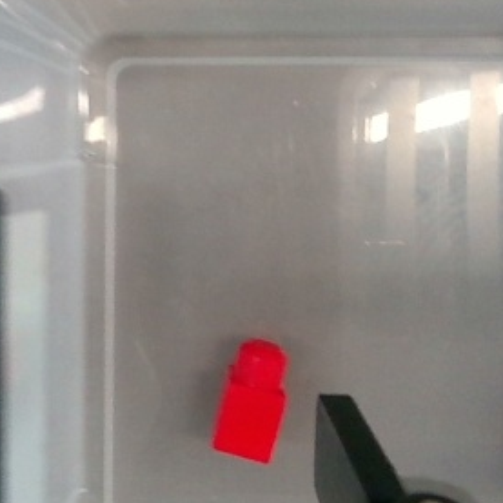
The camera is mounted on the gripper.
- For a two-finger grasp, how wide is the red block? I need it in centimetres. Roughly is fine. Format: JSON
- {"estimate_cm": 3}
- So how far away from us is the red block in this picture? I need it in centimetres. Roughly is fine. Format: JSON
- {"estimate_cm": 36}
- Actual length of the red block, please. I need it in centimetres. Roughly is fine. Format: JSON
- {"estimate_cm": 6}
